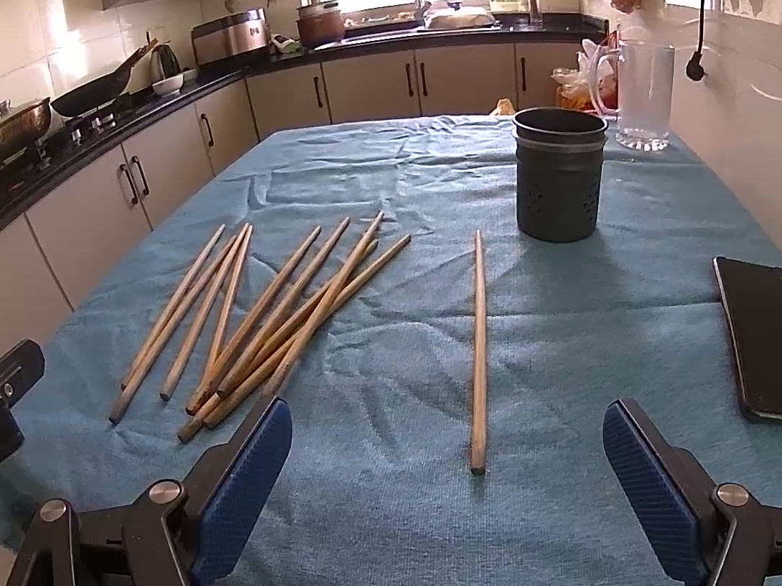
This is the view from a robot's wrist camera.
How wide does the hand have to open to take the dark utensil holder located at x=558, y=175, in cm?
around 7.3 centimeters
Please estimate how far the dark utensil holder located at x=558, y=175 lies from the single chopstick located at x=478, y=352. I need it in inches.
around 6.4 inches
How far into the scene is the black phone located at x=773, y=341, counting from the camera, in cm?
around 23.8 centimeters
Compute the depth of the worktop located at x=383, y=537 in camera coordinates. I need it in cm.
around 17.7 centimeters
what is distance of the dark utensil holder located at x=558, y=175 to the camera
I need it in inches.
around 13.3 inches
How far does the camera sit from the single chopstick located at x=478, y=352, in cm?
around 26.9 centimeters
